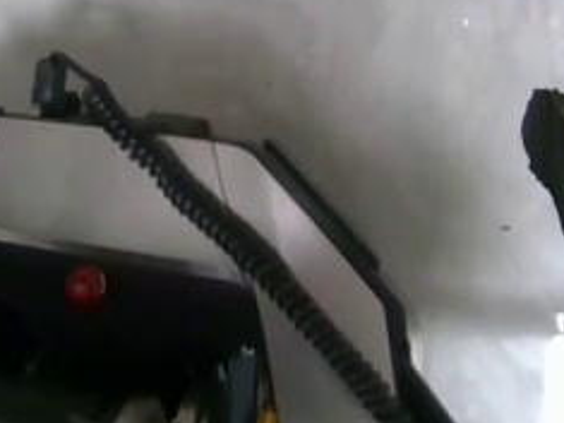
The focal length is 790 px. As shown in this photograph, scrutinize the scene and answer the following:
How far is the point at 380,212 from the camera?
777 mm

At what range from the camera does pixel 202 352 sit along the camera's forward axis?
571mm

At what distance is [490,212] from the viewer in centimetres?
76.1

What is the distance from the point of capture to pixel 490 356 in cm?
78.9

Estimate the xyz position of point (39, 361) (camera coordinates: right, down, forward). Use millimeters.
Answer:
(-184, 113, 589)

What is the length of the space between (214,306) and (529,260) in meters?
0.338

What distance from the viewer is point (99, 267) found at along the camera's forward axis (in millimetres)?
571

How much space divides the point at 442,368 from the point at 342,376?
0.878 ft

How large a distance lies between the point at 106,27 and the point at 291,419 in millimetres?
446

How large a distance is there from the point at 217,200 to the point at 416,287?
0.980 feet

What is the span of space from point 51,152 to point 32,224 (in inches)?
2.24

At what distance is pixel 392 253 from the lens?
2.573 feet

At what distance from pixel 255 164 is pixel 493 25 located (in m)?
0.303

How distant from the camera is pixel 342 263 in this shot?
566 mm

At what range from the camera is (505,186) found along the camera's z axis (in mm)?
753

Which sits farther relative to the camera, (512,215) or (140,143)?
(512,215)

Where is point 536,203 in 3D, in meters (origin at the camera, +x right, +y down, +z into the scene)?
(0.225, -0.010, 0.748)

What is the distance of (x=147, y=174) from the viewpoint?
55.8 centimetres

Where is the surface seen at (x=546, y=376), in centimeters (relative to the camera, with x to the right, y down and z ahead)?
(23.9, 14.9, 78.5)

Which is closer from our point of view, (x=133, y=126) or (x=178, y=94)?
(x=133, y=126)
